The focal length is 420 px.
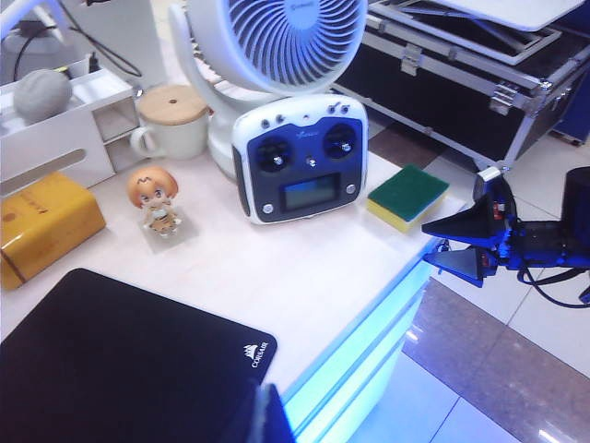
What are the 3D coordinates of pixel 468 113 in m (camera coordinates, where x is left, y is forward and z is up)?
(-0.672, 1.703, 0.440)

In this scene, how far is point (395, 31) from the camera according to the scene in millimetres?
1756

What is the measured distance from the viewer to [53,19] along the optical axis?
0.55m

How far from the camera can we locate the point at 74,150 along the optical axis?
1.886 feet

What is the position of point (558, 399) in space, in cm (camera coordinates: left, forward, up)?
(-72.7, 119.5, -50.3)

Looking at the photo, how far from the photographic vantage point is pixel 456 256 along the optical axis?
564 millimetres

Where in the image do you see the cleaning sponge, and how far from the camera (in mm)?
(407, 194), 584 mm

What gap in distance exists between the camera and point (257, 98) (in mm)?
621

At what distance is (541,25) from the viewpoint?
149.4cm

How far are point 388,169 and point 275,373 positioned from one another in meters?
0.37

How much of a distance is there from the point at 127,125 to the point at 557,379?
132.7 cm

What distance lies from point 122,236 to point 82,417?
0.768 feet

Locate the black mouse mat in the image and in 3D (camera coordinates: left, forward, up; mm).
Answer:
(111, 360), at (198, 435, -142)

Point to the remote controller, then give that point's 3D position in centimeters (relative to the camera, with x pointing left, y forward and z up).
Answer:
(300, 169), at (0.2, 52.6, 6.7)

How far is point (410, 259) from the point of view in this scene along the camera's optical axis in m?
0.54

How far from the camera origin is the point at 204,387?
0.42 meters

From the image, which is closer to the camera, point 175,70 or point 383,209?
point 383,209

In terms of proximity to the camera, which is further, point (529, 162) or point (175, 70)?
point (529, 162)

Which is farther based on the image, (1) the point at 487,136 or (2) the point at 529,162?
(2) the point at 529,162

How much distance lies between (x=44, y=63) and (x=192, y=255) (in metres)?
0.40
